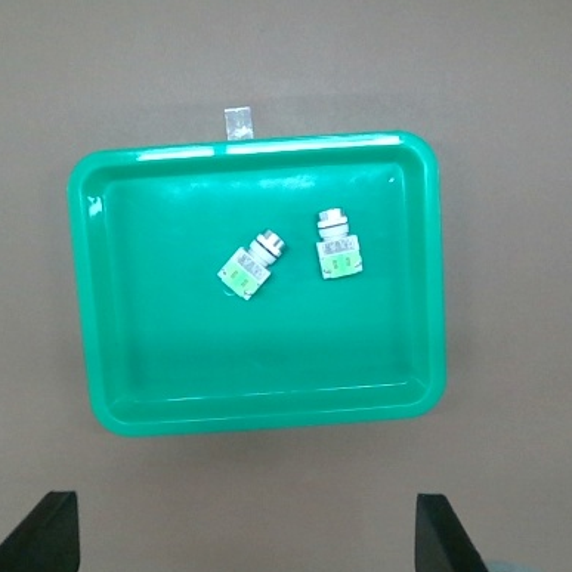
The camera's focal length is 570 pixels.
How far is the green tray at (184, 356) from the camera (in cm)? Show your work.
Actual size ~ 32.8 cm
Opposite edges: (78, 296), (441, 271)
Size in pixels = sqrt((441 - 78)**2 + (296 - 271)**2) = 364 px
Distance from the camera = focal length * actual size / size in pixels = 570 * 32.8 / 364 = 51.4 cm
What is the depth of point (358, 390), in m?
0.555
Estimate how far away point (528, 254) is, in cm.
55.1
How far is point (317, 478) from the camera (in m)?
0.570
